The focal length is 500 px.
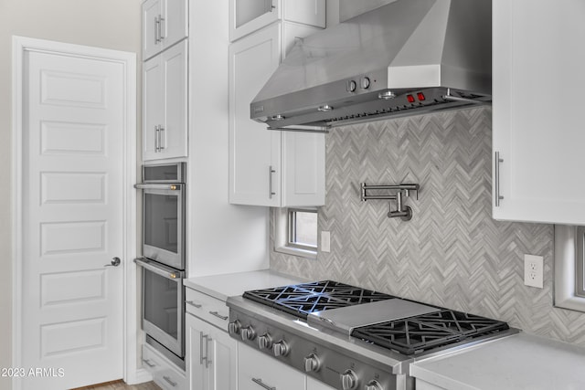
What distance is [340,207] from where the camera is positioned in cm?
270

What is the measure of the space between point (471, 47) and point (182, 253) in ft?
6.56

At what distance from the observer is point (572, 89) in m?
1.39

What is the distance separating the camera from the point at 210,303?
8.73ft

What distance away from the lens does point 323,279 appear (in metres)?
2.83

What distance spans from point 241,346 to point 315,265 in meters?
0.71

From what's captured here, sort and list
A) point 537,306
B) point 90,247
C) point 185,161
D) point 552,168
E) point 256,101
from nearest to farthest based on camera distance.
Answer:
point 552,168 < point 537,306 < point 256,101 < point 185,161 < point 90,247

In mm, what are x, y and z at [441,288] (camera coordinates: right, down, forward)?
(650, 405, 2162)

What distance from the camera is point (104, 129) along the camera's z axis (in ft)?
11.7

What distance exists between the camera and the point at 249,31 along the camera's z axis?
2838 millimetres

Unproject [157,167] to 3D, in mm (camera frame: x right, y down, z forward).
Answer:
(-914, -186, 3373)

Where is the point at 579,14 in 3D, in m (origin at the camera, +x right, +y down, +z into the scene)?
(0.79, -0.50, 1.37)

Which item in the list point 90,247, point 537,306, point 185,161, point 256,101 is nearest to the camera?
point 537,306

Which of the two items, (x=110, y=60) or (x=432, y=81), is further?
(x=110, y=60)

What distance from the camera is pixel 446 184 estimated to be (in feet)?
7.02

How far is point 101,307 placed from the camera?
3.56 m

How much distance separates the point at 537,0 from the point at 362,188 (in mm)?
1208

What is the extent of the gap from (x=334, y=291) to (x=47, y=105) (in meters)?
2.33

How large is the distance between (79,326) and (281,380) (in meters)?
2.04

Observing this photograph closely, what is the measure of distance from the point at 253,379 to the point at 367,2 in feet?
6.00

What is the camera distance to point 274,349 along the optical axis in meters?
2.06

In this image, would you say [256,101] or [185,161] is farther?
[185,161]

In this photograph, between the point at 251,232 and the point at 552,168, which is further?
the point at 251,232
